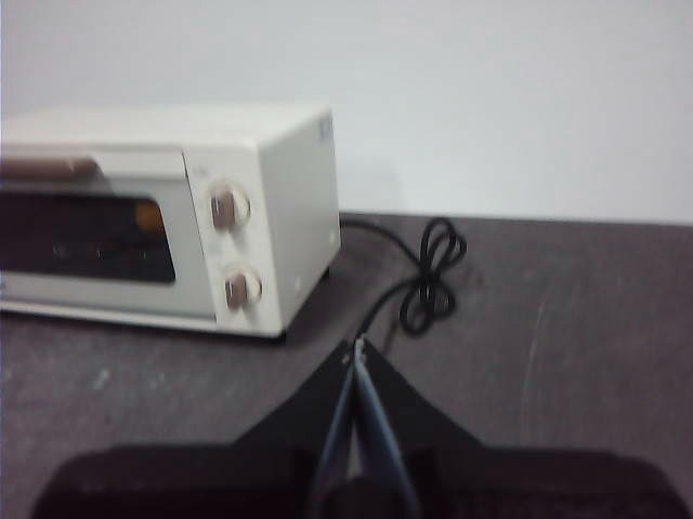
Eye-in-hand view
the oven located at (185, 216) camera range: 40.7 cm
the spot at (24, 491) camera range: 32.6 cm
the spot at (184, 29) camera range: 75.0 cm
the spot at (185, 169) camera range: 38.5 cm
the spot at (584, 210) camera range: 73.3 cm
the spot at (382, 487) camera range: 9.0 cm
